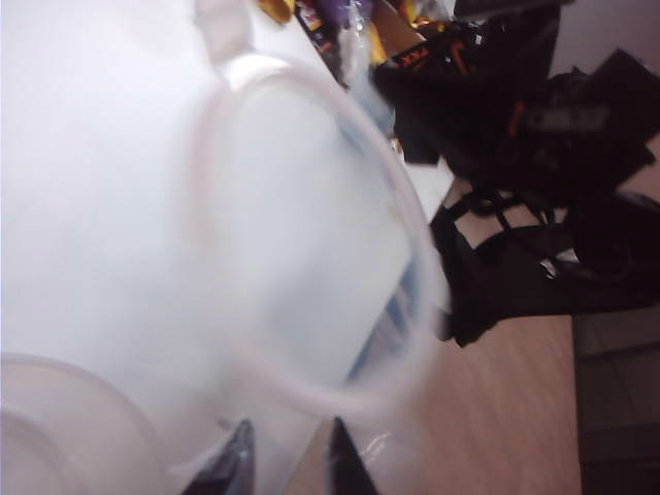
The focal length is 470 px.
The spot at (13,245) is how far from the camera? I'd say 10.5 inches.
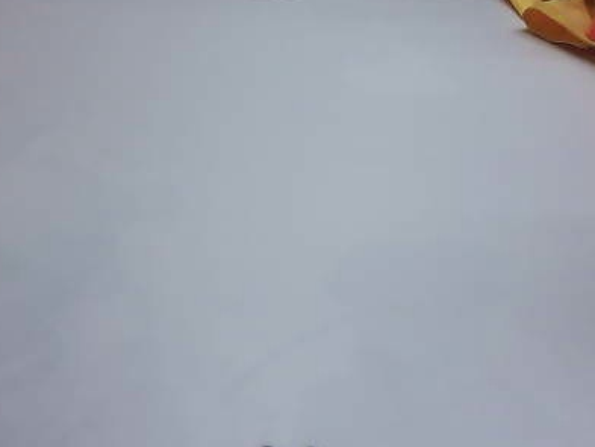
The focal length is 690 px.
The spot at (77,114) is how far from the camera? I'd say 17.2 inches.
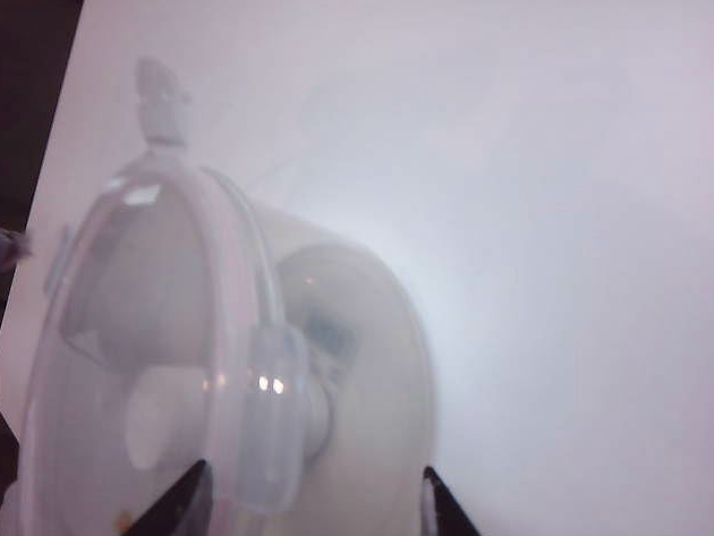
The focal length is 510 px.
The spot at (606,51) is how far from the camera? I'd say 5.9 inches.
